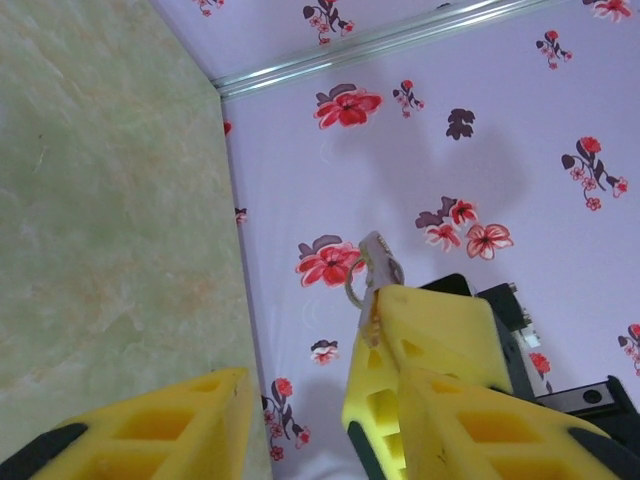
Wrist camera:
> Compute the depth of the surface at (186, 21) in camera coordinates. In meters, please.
I'd say 0.585 m.
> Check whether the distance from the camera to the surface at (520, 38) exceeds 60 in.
no
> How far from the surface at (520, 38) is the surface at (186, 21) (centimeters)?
roughly 54.3 cm
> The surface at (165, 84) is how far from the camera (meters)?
Close to 0.495 m.
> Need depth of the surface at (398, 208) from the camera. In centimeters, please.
Depth: 63.6 cm.
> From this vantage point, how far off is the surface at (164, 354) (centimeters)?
The depth is 36.0 cm.
